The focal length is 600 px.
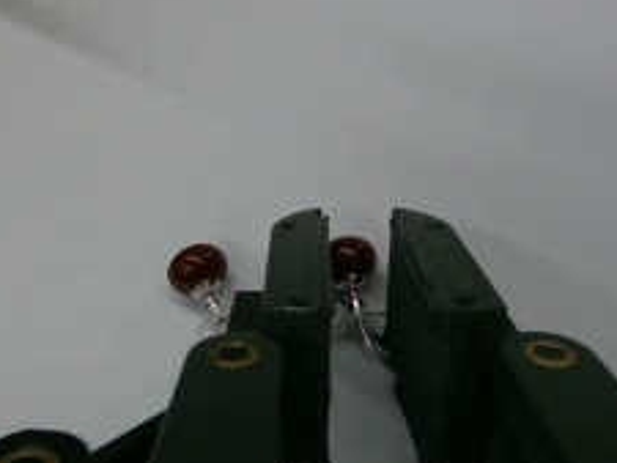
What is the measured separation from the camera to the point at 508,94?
0.134 metres

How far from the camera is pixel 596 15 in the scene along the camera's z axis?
14.4 cm

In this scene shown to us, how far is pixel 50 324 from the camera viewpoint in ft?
0.381

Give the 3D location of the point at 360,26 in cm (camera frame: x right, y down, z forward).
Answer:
(1.3, -5.2, 14.8)

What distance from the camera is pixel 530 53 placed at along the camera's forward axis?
139 mm

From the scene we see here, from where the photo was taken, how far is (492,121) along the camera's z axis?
0.131 metres

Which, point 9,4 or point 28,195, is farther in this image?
point 9,4

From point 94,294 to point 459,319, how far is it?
78mm

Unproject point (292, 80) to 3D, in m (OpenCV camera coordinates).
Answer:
(-0.004, -0.036, 0.142)

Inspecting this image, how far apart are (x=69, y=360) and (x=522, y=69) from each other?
0.379 ft

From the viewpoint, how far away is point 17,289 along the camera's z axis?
0.396 ft

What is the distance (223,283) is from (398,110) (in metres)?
0.055

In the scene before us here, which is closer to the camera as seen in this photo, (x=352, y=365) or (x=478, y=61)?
(x=352, y=365)

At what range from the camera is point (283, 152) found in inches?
5.17

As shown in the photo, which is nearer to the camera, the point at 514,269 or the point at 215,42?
the point at 514,269

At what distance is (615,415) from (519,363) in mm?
11

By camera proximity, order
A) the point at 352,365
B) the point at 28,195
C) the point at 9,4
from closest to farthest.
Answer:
the point at 352,365 → the point at 28,195 → the point at 9,4

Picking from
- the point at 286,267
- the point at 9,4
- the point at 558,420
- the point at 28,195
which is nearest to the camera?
the point at 558,420

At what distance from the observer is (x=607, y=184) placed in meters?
0.121

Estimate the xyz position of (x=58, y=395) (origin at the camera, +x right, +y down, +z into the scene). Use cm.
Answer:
(-4.6, 3.0, 10.9)

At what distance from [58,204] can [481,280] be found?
0.095m

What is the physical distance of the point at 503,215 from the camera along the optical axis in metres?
0.119

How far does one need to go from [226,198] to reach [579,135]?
0.252 feet
